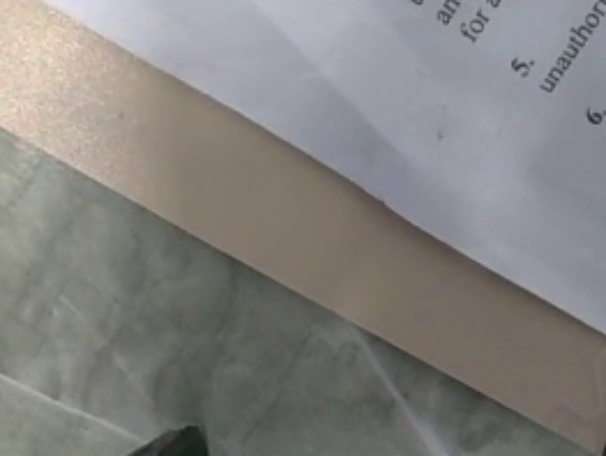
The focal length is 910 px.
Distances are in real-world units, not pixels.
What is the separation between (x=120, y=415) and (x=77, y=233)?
0.032 m

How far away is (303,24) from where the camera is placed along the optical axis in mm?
126

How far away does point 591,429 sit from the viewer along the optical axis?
0.480 feet

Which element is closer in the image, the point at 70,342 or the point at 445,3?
the point at 445,3

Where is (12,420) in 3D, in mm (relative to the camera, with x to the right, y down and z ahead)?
(-47, 32, 153)

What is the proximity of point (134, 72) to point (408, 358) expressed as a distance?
5.9 centimetres

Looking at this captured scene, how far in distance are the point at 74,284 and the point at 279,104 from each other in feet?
0.139

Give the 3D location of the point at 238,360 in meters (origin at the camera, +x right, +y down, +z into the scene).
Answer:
(-0.010, 0.021, 0.146)

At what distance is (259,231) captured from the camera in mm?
137

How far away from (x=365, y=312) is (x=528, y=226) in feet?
0.094

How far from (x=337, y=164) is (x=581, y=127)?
0.035m

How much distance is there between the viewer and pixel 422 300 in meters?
0.140

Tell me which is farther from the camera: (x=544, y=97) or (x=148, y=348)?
(x=148, y=348)

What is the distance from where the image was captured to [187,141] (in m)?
0.133

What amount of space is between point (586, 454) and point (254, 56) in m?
0.085

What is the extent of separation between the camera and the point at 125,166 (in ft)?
0.442

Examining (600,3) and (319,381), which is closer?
(600,3)

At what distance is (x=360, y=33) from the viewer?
125mm

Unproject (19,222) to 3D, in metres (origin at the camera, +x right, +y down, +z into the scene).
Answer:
(-0.041, 0.000, 0.140)

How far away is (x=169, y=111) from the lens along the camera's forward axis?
0.432 ft

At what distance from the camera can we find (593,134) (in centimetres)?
12.7
